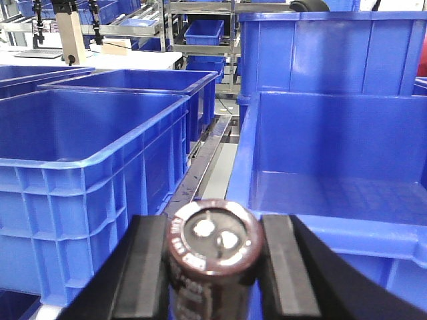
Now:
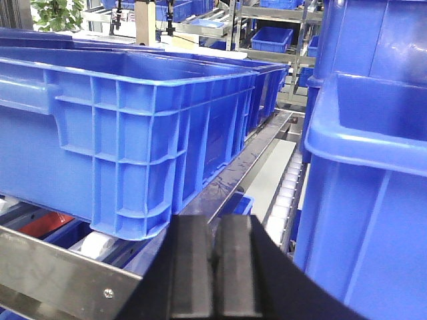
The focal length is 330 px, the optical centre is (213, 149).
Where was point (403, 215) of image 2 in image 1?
hidden
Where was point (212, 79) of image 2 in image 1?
[141, 131]
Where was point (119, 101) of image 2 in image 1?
[48, 186]
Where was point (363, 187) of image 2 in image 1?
hidden
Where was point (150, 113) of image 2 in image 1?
[81, 192]
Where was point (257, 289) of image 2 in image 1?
on the gripper
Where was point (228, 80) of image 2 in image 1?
[158, 121]
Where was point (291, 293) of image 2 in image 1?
on the gripper
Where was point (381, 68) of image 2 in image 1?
[299, 80]
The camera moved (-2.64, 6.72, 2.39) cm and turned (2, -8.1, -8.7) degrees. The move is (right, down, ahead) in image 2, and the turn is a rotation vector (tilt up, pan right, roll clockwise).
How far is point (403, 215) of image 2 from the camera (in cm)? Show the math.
Match in image 1: hidden, so can't triangulate
Depth by eye ≈ 20.0 cm
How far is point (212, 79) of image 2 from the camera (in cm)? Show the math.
Match in image 1: (141, 131)
Lens distortion: small
With the camera's turn undone = (141, 131) rotated by (-2, 8.1, 8.7) degrees = (191, 136)
Parallax in y = 136 - 79 = 57 px
Pixels from centre = 136 - 149 = -13 px
Depth = (focal length · move down - pixels from centre · move ahead) / parallax = (330 · 6.72 - (-13) · 2.39) / 57 = (2217.6 - (-31.07)) / 57 = 2248.67 / 57 = 39.5 cm
